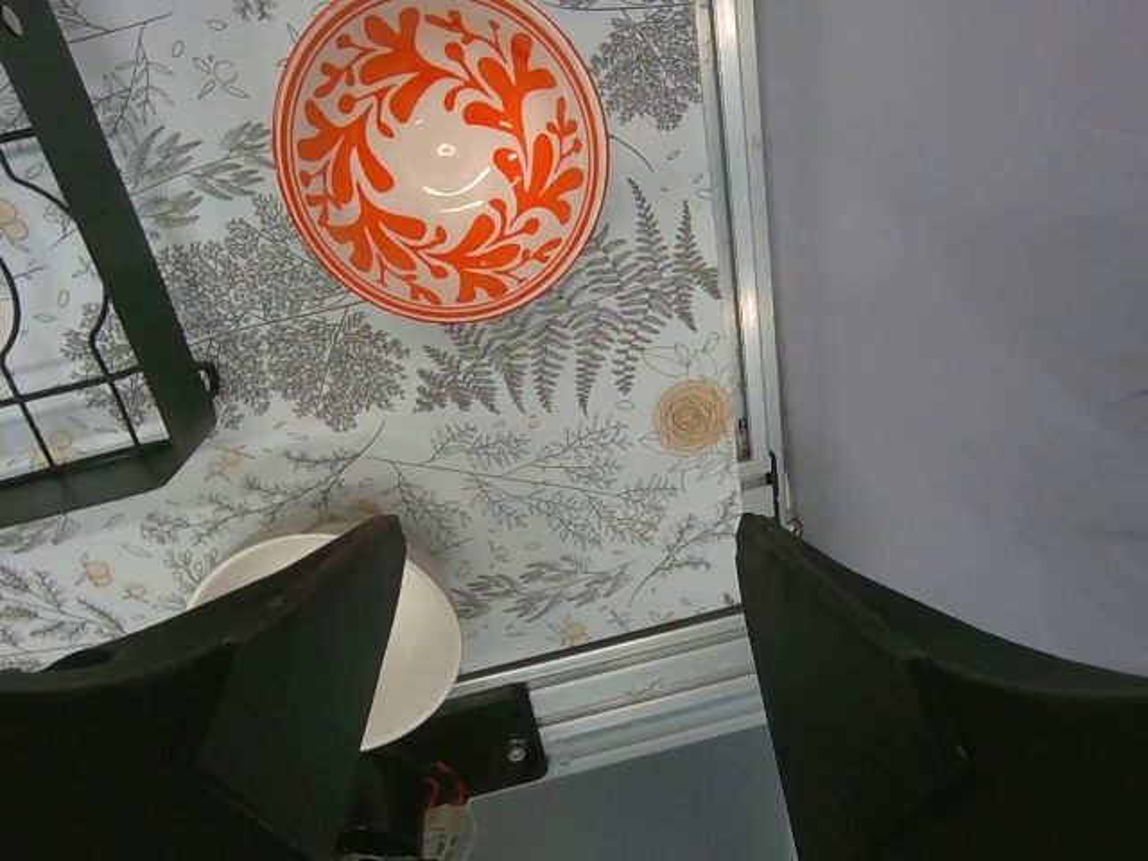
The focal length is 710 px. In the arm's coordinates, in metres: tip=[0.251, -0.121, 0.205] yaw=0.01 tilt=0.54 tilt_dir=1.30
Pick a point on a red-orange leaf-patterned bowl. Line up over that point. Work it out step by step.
Red-orange leaf-patterned bowl: at (443, 147)
Going straight down, the gripper lands at: (505, 335)
Error right in the image ≈ -0.023 m
Error up in the image ≈ 0.081 m
Image right, in the arm's axes = (cos(yaw), sin(yaw)) = (cos(0.01), sin(0.01)) = (1.000, 0.010)
Image up, in the arm's axes = (-sin(yaw), cos(yaw)) = (-0.010, 1.000)
Move = error right × image right + error up × image up = -0.023 × (1.000, 0.010) + 0.081 × (-0.010, 1.000) = (-0.024, 0.081) m
Goal = tip + move = (0.251, -0.121) + (-0.024, 0.081) = (0.227, -0.040) m
Distance to move = √((-0.024)² + 0.081²) = 0.084 m
Lined up to begin with (within 0.02 m)? 0.084 ≥ 0.02, so no
